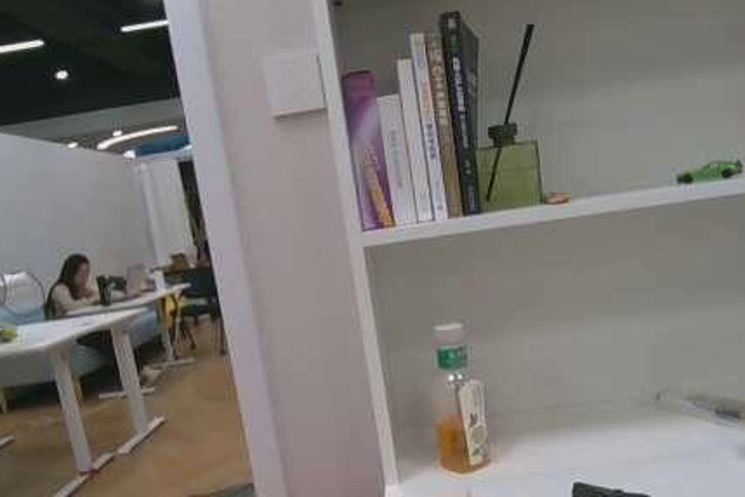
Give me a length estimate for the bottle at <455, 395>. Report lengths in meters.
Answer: 0.208 meters
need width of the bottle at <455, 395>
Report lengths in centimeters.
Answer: 7.1 centimeters
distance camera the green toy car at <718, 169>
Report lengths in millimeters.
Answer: 921 millimeters
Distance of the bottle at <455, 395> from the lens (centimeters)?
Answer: 92.6 centimeters
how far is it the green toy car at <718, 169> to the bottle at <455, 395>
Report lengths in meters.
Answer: 0.470 meters
